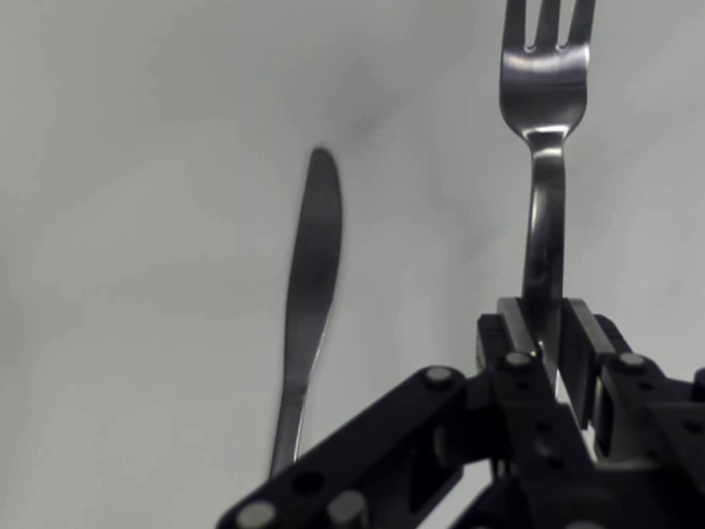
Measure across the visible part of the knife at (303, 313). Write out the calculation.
Physical span ~ 1.6 cm
Opposite edges: (285, 311), (327, 317)
Span in the image = sqrt((327 - 285)**2 + (317 - 311)**2) = 42 px
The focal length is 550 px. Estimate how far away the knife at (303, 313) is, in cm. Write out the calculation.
Depth = focal length * physical span / span in the image = 550 * 1.6 / 42 = 21.0 cm
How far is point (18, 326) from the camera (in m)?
0.208
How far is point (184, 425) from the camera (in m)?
0.217
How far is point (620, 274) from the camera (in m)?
0.213
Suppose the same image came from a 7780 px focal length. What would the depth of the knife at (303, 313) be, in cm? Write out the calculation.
Depth = focal length * physical span / span in the image = 7780 * 1.6 / 42 = 296.4 cm
